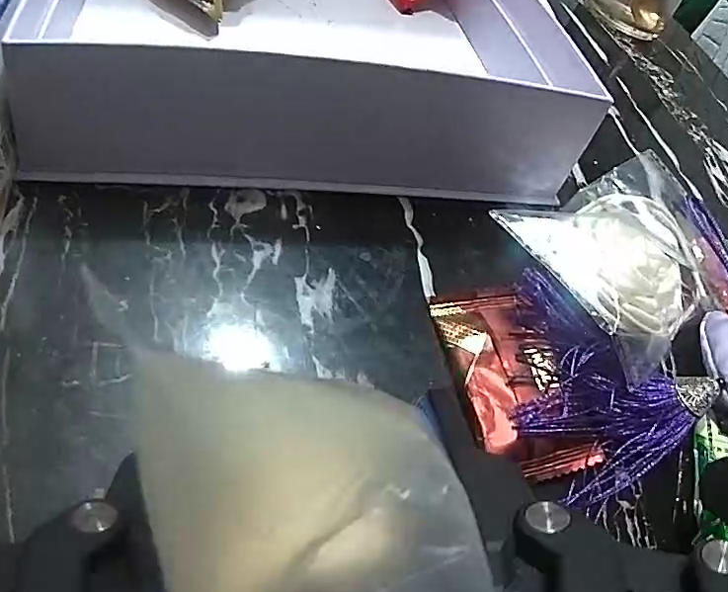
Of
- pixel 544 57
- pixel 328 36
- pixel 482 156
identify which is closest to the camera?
pixel 482 156

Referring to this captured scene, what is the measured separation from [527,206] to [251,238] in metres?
0.121

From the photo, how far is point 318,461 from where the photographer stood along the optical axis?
0.282 ft

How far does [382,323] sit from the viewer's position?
0.198 m

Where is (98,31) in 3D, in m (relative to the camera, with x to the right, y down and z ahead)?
(-0.124, -0.123, 0.244)

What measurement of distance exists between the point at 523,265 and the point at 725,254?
0.339 ft

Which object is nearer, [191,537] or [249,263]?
[191,537]

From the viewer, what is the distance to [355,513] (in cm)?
7.9

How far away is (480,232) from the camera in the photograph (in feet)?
0.770

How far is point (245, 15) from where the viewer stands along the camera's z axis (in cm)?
28.0

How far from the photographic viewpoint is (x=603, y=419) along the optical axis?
18.3 centimetres

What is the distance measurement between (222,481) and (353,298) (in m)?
0.119

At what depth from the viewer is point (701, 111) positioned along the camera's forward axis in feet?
1.221

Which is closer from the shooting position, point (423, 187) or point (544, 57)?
point (423, 187)

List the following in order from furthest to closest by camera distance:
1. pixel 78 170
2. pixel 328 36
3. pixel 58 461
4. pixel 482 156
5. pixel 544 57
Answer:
pixel 328 36 > pixel 544 57 > pixel 482 156 > pixel 78 170 > pixel 58 461

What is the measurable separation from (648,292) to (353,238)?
11.5cm

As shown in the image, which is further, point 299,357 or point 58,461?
point 299,357

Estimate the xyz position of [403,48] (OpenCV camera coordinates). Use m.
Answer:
(0.022, -0.129, 0.299)

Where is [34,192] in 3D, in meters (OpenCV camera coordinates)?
(-0.116, -0.035, 0.189)

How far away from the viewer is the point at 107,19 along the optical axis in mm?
252

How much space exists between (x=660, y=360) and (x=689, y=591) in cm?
14.9

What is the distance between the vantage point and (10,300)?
164 millimetres

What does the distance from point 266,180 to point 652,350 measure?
0.509ft
